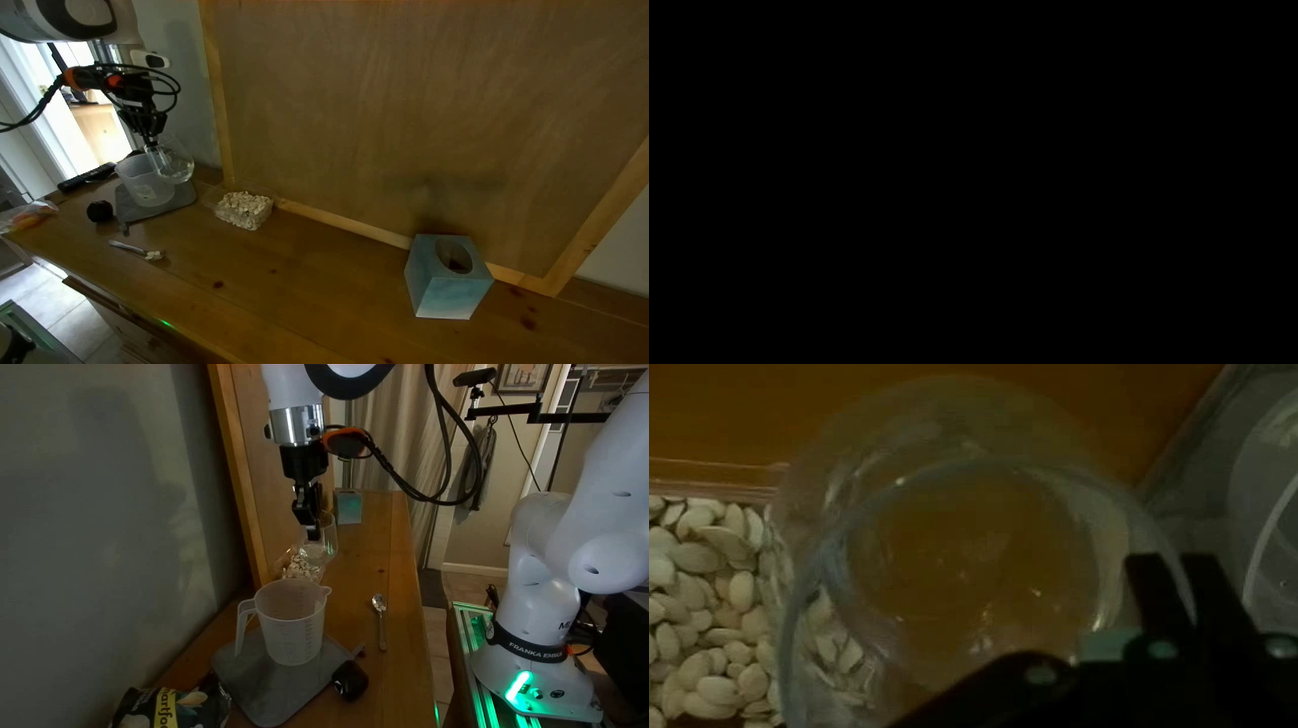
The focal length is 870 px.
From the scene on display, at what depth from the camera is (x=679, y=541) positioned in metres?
0.369

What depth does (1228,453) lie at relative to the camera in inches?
13.99

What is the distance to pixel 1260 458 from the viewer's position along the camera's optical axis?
29.9cm

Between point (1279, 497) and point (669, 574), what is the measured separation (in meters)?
0.245

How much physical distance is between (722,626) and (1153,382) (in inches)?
8.25

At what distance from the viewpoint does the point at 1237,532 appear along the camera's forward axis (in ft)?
0.992

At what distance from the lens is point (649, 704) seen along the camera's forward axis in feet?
1.275

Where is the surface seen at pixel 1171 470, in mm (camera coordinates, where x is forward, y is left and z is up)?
(363, -83, 32)

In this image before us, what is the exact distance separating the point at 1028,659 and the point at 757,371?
288mm

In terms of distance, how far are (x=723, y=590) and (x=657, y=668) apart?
46 millimetres

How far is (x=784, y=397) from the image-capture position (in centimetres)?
38.0

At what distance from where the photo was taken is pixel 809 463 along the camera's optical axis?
38.5 cm

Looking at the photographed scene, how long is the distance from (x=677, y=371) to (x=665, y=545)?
3.02 inches

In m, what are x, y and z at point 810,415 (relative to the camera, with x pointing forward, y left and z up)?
(0.381, 0.070, 0.057)

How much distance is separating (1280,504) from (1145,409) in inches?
5.25

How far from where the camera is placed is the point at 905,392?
373 millimetres

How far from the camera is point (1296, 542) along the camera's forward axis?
360mm

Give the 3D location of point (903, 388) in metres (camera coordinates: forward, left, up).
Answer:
(0.373, 0.030, 0.068)
